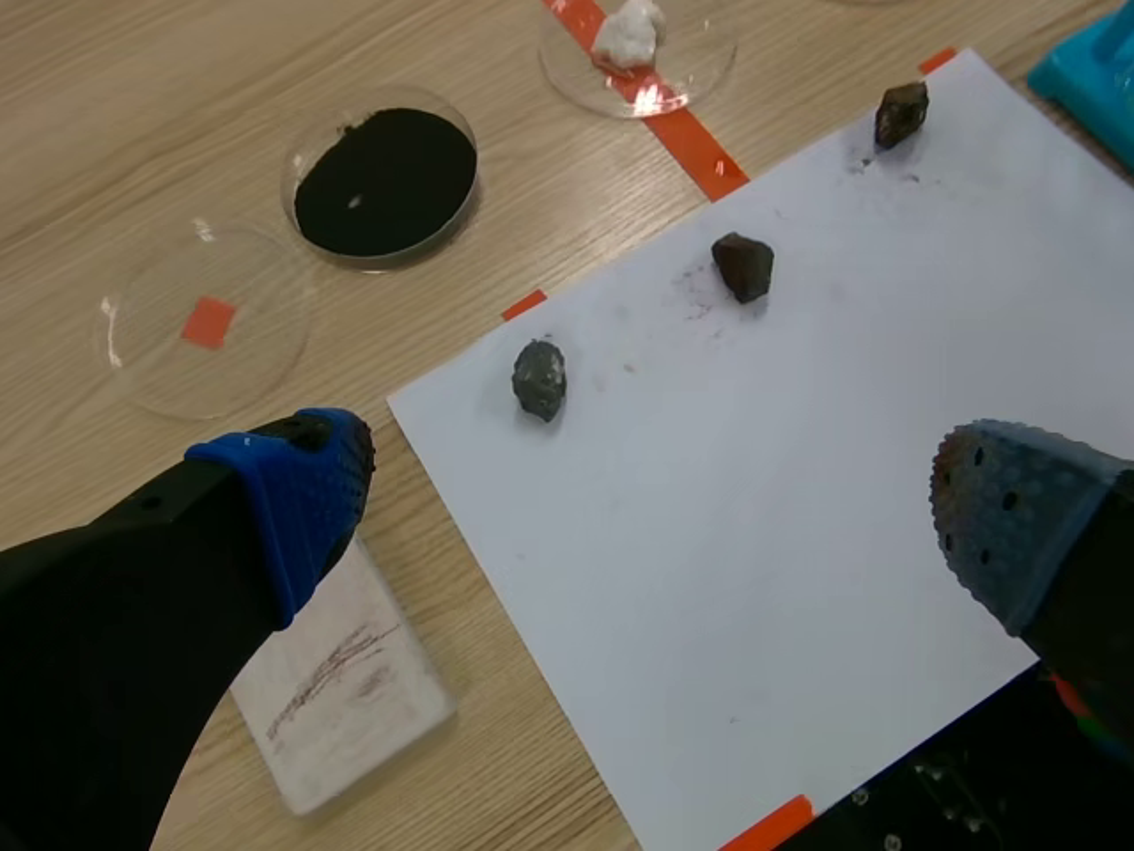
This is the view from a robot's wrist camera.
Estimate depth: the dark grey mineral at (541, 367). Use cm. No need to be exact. About 26cm.
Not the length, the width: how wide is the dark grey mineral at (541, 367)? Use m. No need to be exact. I'd put it at 0.02m.
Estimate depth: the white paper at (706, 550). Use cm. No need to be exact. 25cm.
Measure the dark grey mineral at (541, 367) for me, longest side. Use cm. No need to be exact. It's about 3cm long.
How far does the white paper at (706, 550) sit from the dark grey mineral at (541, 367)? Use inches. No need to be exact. Looks like 4in.
